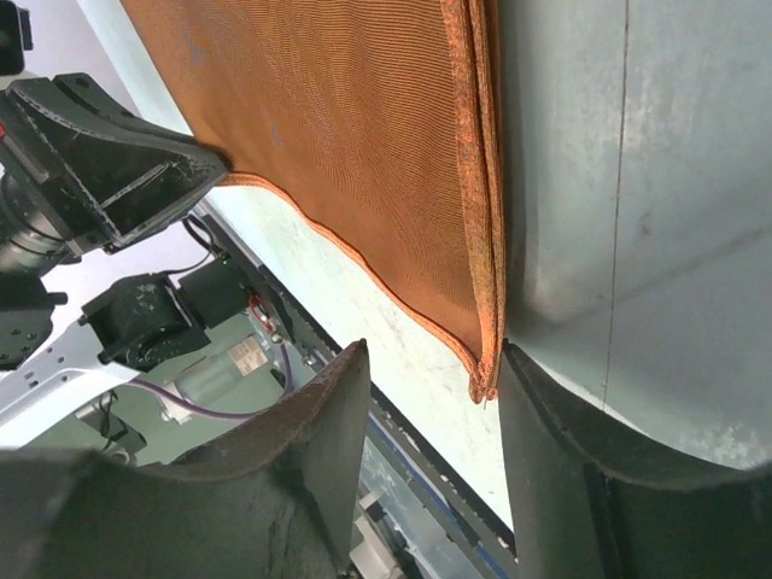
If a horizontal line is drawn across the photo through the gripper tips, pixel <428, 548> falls below it.
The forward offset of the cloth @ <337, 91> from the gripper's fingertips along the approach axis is 5.4 centimetres.
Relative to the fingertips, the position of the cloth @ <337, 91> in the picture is higher.
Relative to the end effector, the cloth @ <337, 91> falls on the left.
